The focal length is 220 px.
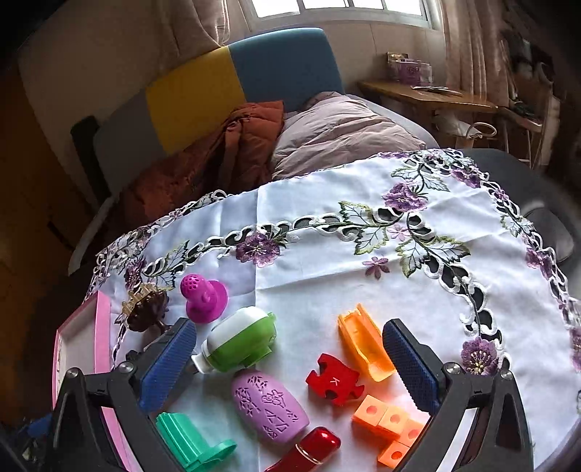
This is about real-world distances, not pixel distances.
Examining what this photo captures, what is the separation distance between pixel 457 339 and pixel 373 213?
18.3 cm

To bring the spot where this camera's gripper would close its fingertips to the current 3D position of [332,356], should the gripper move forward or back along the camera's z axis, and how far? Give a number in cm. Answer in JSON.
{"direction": "forward", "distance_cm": 3.6}

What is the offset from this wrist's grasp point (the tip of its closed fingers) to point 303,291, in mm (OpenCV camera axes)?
(13, 2, 97)

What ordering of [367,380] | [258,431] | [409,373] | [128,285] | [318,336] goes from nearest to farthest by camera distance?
[409,373]
[258,431]
[367,380]
[318,336]
[128,285]

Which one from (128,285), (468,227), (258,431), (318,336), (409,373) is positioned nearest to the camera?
(409,373)

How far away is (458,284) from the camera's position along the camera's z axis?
18.1 centimetres

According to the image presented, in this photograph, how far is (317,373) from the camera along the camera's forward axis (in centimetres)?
17.1

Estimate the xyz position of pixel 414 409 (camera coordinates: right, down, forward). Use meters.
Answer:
(0.101, 0.125, 0.125)

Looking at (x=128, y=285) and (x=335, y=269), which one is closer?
(x=335, y=269)

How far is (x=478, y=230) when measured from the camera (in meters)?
0.209

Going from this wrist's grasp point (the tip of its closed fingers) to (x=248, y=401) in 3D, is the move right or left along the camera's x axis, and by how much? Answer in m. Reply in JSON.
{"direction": "left", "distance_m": 0.032}

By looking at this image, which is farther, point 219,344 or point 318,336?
point 318,336

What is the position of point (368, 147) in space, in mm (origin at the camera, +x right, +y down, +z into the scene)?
(165, -224, 411)

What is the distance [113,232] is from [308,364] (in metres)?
0.887

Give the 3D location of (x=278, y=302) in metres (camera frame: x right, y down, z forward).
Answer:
(-0.011, 0.050, 0.225)

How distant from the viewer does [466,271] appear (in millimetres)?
186

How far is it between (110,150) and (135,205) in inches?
17.54

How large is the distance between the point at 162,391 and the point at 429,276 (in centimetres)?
23.8

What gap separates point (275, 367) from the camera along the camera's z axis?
0.182 meters

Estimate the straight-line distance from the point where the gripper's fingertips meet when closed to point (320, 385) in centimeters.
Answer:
7.4

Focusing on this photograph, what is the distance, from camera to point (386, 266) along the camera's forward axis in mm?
220

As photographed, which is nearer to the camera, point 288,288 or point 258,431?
point 258,431

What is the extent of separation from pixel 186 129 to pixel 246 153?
1.319ft

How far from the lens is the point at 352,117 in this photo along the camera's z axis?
1.457 ft

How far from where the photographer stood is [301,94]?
0.675 metres

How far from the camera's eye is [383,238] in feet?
0.802

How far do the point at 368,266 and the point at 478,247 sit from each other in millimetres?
148
